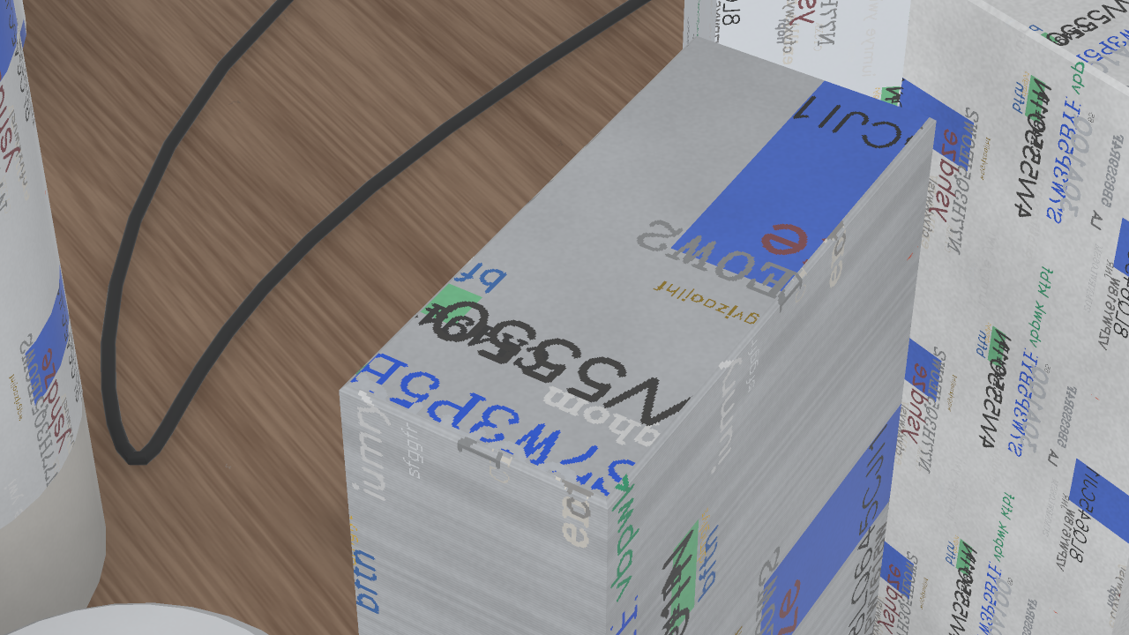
The z-distance from the camera to the spot at (651, 137) is 0.351 m.
The depth of the spot at (130, 18) is 0.668 m.
Between the spot at (216, 84) and the spot at (1004, 384), the one that comes first in depth is the spot at (1004, 384).
